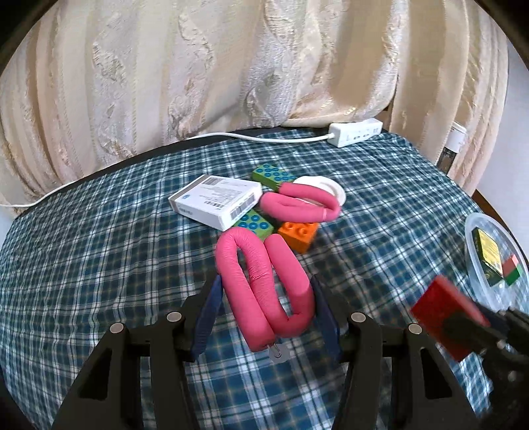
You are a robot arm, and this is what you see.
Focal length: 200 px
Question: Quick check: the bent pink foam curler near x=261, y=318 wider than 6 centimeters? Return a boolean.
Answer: false

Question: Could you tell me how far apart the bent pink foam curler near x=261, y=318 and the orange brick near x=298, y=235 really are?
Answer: approx. 11.0 centimeters

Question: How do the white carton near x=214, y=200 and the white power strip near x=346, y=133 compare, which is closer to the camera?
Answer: the white carton

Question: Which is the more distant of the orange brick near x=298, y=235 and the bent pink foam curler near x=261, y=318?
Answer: the orange brick

